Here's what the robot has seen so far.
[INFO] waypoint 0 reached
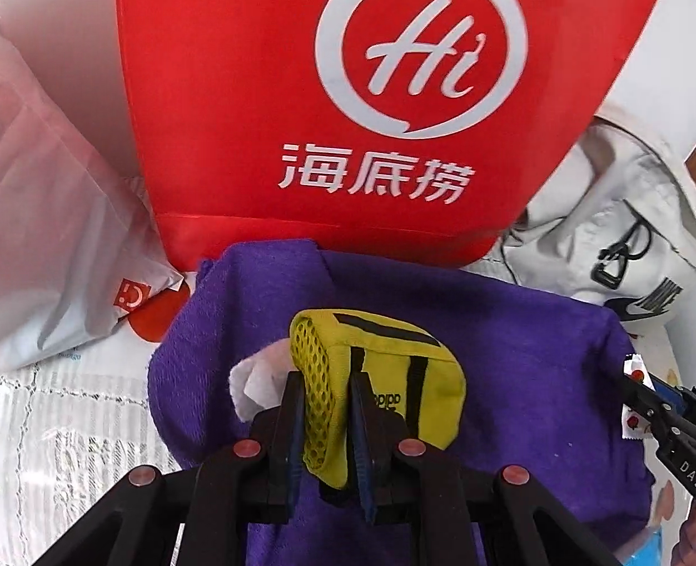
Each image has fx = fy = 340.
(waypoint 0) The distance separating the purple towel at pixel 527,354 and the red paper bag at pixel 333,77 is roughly 0.23 meters.
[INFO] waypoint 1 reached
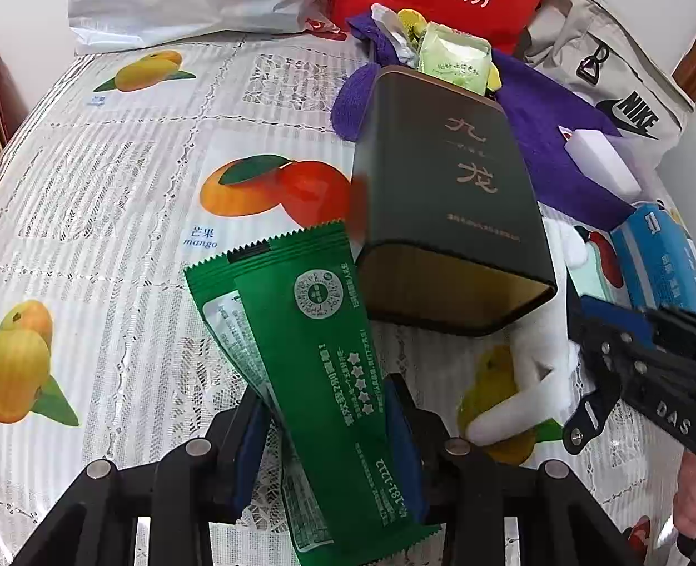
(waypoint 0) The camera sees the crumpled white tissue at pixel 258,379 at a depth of 0.11 meters.
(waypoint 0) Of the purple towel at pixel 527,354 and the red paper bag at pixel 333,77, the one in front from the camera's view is the red paper bag.
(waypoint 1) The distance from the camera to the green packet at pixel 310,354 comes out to 0.10 meters.
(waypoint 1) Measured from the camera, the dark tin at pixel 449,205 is 0.11 meters away.
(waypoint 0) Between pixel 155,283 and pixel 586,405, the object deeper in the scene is pixel 586,405.
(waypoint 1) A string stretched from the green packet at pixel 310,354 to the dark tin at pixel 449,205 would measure 0.07 meters.
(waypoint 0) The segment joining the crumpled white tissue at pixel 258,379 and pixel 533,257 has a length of 0.24 meters.
